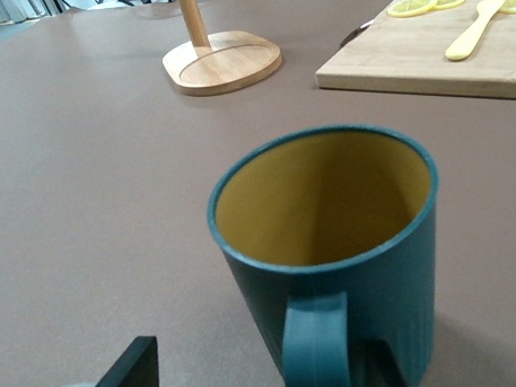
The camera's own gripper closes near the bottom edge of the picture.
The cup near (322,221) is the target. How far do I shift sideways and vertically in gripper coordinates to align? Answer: 2.6 centimeters to the right, then 5.0 centimeters up
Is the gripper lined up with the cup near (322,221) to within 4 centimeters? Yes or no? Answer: no
